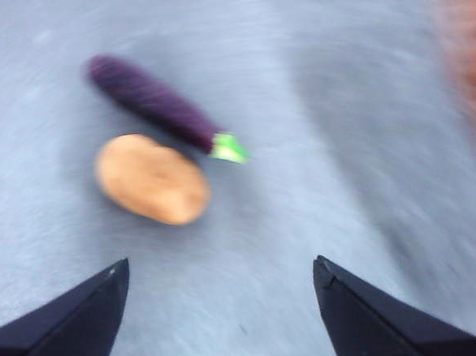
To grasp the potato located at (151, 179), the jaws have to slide left.
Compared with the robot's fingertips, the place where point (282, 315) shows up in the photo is lower.
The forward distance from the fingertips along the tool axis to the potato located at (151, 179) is 7 inches.
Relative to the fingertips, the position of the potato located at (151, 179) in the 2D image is higher.
